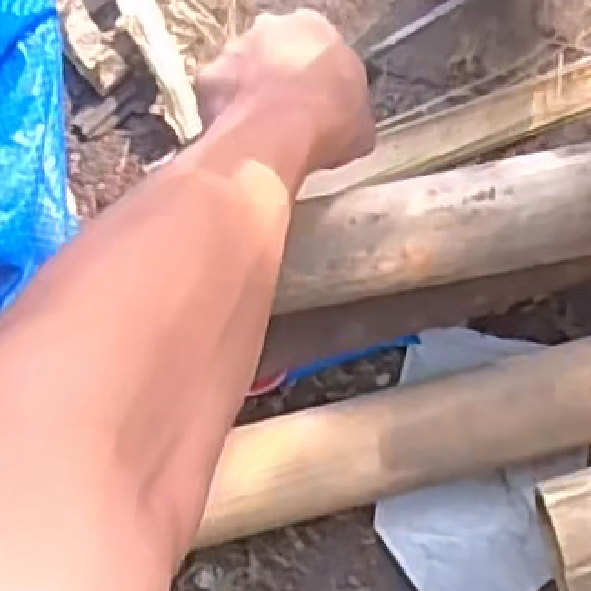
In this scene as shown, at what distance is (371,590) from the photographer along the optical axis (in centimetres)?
69.2

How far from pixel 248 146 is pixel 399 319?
239 mm

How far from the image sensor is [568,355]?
2.050ft

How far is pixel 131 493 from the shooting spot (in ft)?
0.823

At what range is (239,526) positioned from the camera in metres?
0.622

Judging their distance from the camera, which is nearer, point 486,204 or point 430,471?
point 486,204

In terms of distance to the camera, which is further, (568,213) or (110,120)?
(110,120)

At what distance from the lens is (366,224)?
0.528 m

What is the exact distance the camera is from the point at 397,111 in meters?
0.687

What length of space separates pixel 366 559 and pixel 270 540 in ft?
0.218

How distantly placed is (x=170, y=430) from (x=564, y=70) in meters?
0.478

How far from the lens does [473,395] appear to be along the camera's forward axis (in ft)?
2.030

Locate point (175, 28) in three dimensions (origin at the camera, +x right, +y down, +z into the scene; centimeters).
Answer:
(-7.8, -17.4, 65.8)

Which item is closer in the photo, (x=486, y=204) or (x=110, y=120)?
(x=486, y=204)

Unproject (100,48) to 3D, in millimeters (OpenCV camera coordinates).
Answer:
(-124, -158, 649)

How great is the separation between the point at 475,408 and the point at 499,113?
195 mm

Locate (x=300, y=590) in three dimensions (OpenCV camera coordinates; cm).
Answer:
(0.4, 19.0, 69.3)

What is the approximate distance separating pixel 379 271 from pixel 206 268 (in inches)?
9.12

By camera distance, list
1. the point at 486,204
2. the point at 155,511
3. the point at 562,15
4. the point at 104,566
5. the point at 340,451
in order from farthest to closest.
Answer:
the point at 562,15, the point at 340,451, the point at 486,204, the point at 155,511, the point at 104,566

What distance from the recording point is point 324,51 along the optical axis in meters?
0.516

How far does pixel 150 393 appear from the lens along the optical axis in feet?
0.884

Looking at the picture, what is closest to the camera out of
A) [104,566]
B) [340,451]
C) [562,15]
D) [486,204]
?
[104,566]

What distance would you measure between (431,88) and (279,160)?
1.053 feet
